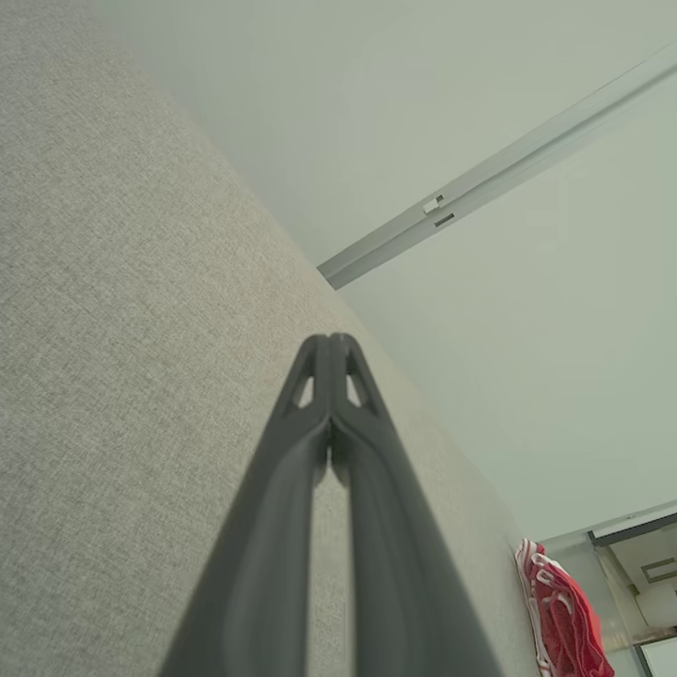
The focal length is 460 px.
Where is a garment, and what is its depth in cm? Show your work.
Location: (564, 610)
Edges: (532, 618), (589, 602)
Apparent span = √((589 − 532)² + (618 − 602)²) = 59 px
Physical span ≈ 6.7 cm
Distance = focal length × physical span ÷ apparent span = 460 × 6.7 ÷ 59 = 52.2 cm
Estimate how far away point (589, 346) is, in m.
0.906
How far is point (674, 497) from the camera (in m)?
1.118
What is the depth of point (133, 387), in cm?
21.7
